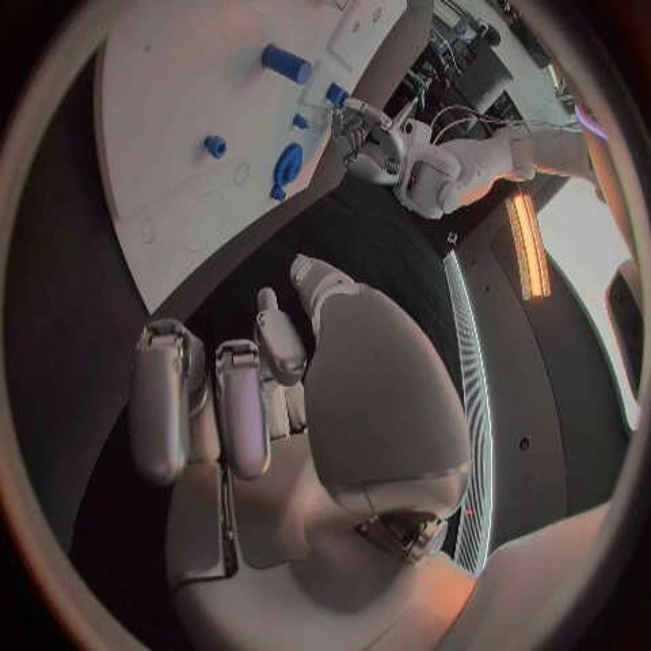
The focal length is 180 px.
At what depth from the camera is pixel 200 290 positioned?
25.1 centimetres

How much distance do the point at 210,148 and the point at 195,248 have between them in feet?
0.370

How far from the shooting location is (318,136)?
0.264 m

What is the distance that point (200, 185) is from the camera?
131 millimetres

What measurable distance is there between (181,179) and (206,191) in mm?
39

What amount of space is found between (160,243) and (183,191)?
44mm

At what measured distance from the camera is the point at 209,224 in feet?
0.591

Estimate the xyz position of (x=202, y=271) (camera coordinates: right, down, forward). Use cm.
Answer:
(-17.3, -6.2, 23.2)

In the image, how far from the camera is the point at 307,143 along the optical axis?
252 millimetres

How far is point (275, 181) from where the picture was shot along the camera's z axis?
0.798ft

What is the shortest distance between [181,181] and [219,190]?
2.18 inches

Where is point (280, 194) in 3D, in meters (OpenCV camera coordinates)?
(-0.066, -0.170, 0.265)

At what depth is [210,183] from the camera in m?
0.143

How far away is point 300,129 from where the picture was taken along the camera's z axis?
20.9cm

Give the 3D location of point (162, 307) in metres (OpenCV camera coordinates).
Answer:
(-0.201, -0.018, 0.181)

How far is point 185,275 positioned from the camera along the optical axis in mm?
189
